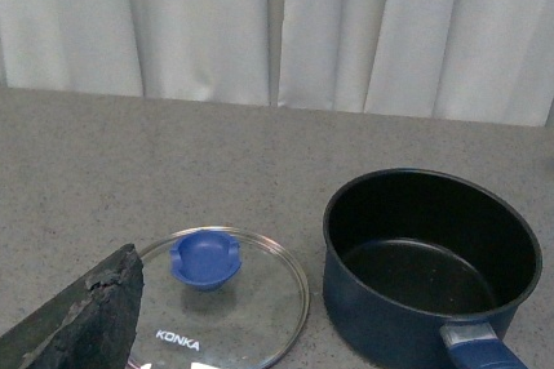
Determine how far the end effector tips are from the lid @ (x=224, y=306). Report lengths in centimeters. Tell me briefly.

About 35.3 cm straight-line.

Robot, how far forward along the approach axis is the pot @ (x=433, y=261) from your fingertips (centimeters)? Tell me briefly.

29.9 cm from the fingertips.

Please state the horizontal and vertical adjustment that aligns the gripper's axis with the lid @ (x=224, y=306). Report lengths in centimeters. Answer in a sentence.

Move the gripper 7.8 cm left and 24.9 cm down.

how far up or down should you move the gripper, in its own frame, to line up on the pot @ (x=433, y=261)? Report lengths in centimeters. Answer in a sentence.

The up/down offset of the pot @ (x=433, y=261) from the tool axis, in the end effector's frame, is 25.1 cm down.

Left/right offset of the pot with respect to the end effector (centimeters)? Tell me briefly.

About 11.1 cm right, I think.

